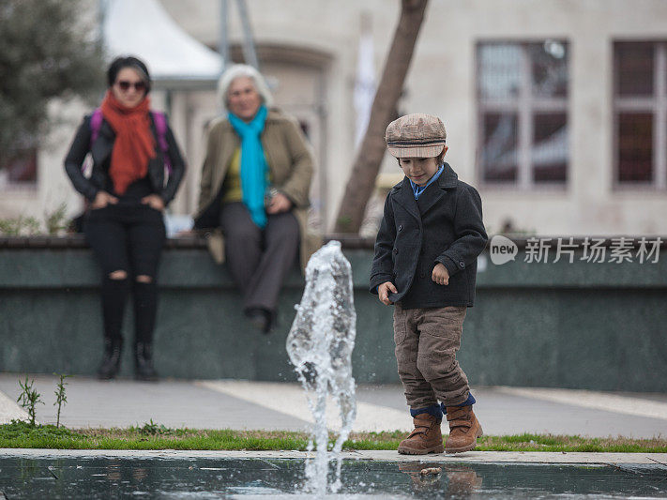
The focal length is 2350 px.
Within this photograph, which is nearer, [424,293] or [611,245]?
[424,293]

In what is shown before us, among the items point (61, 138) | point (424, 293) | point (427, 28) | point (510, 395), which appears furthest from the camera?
point (427, 28)

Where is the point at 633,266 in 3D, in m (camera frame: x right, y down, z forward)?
(1.99, 0.11, 15.60)

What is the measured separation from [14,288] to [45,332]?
367 mm

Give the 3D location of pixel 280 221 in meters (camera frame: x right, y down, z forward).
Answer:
(-0.35, -0.19, 15.51)

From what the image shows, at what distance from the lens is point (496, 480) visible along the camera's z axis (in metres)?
9.17

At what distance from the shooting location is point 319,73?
40.4m

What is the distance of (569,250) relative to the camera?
15.7 m

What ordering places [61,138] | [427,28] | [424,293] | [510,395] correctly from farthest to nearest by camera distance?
[427,28]
[61,138]
[510,395]
[424,293]

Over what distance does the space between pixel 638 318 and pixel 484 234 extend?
5.41 metres

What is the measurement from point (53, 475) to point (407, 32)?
32.0 ft

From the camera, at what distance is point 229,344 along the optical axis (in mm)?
16091

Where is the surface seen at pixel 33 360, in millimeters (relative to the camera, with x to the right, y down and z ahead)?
(-2043, 754, 15967)

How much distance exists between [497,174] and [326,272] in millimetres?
24531

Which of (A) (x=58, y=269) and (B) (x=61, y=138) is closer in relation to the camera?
(A) (x=58, y=269)

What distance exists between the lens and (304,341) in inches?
563

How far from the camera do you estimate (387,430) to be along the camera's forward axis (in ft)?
39.4

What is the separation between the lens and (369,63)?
35.0 m

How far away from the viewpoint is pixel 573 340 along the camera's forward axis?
52.0 feet

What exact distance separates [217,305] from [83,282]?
3.10 ft

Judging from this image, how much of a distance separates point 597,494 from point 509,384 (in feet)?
23.9

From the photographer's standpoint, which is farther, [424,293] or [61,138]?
[61,138]

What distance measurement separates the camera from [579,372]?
51.9 feet
